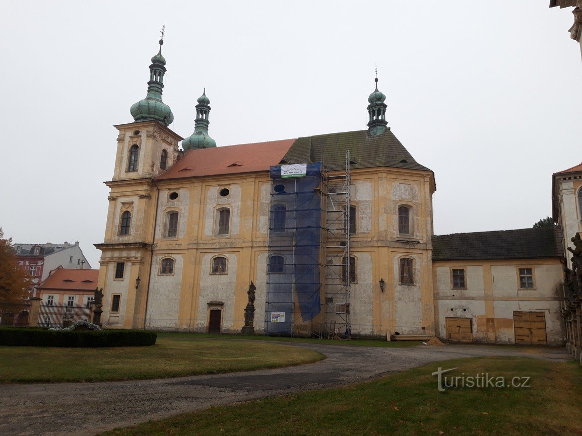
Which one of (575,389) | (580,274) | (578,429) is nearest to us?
(578,429)

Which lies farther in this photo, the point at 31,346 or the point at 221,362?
the point at 31,346

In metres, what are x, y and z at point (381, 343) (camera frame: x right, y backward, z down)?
(4.98, -25.08, 6.90)

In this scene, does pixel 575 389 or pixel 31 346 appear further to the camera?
pixel 31 346

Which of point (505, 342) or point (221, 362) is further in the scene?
point (505, 342)

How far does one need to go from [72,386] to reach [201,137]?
143ft

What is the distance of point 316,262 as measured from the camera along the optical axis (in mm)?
30047

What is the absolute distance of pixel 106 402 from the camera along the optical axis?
8531 millimetres

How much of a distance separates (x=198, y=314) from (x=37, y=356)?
740 inches

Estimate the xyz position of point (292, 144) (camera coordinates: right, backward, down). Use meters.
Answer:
(0.08, -36.41, -5.84)

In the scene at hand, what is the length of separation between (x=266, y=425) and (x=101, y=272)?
32154 mm

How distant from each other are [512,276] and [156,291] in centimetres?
2461

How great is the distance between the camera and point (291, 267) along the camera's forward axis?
30.9m

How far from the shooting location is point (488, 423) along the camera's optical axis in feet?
22.5

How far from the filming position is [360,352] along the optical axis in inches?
751

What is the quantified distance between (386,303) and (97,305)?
2046 centimetres

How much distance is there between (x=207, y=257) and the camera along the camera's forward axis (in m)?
33.6

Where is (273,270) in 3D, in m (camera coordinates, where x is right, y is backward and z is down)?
(-1.22, -31.66, 3.65)

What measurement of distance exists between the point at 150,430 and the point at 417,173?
27354 millimetres

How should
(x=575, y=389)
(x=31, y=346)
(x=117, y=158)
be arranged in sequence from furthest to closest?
(x=117, y=158) > (x=31, y=346) > (x=575, y=389)

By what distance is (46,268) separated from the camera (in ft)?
196

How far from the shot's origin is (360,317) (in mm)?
29156

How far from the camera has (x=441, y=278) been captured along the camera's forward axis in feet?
97.5
